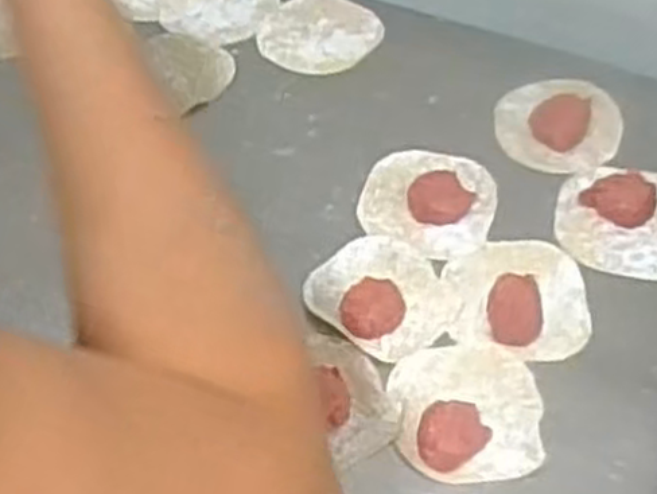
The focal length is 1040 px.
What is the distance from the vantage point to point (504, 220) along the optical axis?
64.1 centimetres

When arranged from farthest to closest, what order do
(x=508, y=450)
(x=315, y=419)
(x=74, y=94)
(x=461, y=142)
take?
(x=461, y=142)
(x=508, y=450)
(x=74, y=94)
(x=315, y=419)

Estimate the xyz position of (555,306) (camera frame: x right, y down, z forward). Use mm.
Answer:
(129, 34, 601)

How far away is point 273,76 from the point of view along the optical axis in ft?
2.380

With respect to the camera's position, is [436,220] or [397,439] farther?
[436,220]

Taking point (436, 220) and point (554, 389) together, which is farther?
point (436, 220)

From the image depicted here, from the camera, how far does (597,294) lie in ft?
2.016

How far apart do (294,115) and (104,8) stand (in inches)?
13.72

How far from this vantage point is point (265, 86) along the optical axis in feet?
2.356

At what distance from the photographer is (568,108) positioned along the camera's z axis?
67.5cm

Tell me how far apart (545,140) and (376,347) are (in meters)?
0.187

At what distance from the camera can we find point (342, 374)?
1.863 ft

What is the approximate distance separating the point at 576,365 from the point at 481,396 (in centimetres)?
6.1

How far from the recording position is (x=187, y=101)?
0.701m

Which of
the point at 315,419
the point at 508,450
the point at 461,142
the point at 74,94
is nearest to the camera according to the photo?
the point at 315,419

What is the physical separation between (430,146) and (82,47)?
36.6cm

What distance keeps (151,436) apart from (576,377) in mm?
379

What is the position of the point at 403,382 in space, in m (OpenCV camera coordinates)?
(0.041, 0.075, 0.572)

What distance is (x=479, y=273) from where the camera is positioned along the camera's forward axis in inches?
24.24

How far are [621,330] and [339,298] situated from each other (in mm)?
161

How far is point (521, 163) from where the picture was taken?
2.186ft

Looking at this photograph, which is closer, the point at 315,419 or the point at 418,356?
the point at 315,419

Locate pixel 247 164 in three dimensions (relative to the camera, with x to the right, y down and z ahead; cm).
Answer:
(-5.3, -5.3, 67.4)
